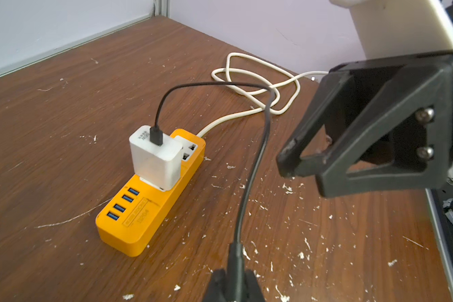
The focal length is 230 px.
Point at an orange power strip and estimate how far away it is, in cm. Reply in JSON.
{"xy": [147, 210], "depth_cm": 23.7}
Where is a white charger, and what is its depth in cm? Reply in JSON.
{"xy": [155, 160], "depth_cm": 23.1}
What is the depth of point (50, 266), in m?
0.214
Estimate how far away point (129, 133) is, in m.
0.342
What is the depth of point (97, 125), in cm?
33.9
